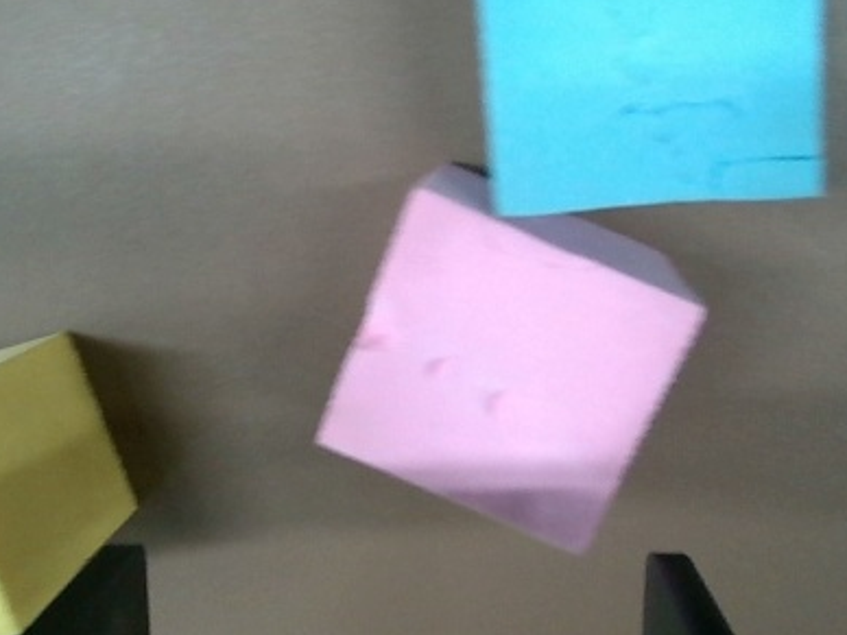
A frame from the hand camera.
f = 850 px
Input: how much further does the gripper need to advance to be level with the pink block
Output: 1.3 centimeters
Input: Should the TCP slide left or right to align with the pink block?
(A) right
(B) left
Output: (A) right
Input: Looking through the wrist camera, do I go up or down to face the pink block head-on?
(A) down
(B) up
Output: (B) up
